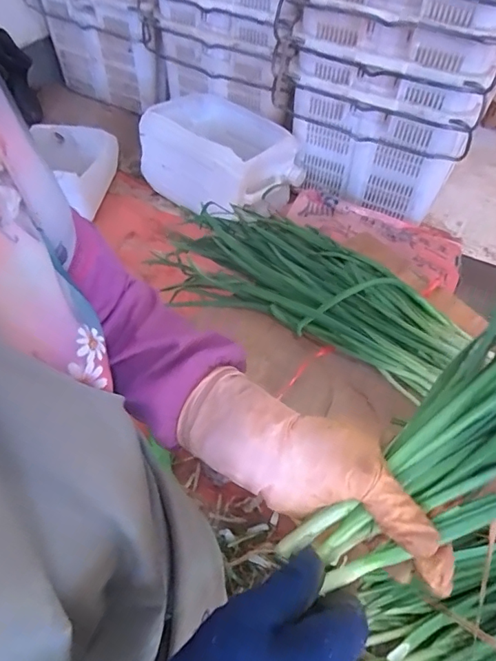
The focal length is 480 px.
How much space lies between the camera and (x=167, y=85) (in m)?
1.53

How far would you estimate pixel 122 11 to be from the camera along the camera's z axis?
1371mm

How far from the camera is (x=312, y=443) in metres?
0.28

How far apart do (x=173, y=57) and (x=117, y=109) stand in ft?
1.29

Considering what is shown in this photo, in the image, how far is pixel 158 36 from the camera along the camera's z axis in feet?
4.57

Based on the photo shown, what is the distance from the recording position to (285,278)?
2.175 feet

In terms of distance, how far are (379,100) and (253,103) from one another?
1.353ft

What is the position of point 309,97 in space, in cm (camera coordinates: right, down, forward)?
(15.3, -57.8, 118.6)

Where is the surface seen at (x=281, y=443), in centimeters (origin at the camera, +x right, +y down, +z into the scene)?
(2.0, 6.7, 28.5)

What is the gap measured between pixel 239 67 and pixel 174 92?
28.0 centimetres

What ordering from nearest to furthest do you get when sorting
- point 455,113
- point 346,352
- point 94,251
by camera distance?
point 94,251 < point 346,352 < point 455,113

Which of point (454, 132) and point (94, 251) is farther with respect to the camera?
point (454, 132)

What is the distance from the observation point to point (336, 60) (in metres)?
1.10

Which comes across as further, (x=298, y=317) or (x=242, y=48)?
(x=242, y=48)

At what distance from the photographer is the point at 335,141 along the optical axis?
130.4 centimetres

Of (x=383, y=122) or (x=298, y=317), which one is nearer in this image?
(x=298, y=317)

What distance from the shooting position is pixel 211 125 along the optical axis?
1.40 metres

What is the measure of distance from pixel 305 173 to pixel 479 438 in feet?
4.00

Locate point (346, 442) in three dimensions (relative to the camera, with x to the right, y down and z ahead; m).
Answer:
(0.058, 0.065, 0.280)

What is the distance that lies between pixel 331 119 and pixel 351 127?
0.06m

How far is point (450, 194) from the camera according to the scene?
5.517 feet

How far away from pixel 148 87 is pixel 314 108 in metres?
0.65

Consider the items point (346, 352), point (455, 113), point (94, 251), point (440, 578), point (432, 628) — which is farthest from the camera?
point (455, 113)
